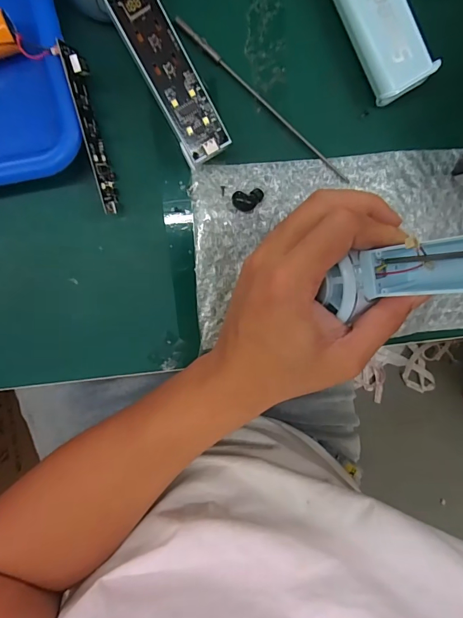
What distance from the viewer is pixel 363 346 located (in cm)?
21.7

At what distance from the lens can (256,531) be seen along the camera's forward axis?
26.6cm

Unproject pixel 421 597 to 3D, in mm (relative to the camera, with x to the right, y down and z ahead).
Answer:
(109, 165, 229)

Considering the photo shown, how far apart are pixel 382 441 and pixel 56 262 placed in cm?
112.1

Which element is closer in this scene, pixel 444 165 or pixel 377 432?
pixel 444 165

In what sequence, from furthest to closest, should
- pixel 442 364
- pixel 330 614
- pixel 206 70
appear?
pixel 442 364 → pixel 206 70 → pixel 330 614

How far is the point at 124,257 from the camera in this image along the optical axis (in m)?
0.269

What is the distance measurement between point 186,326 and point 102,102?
0.509 ft

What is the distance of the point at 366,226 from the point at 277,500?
206 millimetres

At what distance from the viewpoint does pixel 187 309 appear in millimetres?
276

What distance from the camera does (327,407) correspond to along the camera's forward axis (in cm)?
44.4

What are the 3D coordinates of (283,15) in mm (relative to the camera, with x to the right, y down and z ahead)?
(33, -185, 254)

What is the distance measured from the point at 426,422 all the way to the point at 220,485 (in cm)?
99.2

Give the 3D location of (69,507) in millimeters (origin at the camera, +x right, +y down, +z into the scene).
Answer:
(-101, 123, 249)

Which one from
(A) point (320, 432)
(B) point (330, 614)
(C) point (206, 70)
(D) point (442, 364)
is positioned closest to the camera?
(B) point (330, 614)

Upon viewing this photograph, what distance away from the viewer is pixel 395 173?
266mm

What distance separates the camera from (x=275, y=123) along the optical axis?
0.262 meters

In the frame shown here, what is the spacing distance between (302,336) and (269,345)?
0.019 meters

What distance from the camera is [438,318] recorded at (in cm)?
29.0

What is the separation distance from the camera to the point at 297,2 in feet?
0.829

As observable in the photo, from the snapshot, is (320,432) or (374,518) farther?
(320,432)

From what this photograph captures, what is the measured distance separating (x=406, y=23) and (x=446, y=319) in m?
0.191
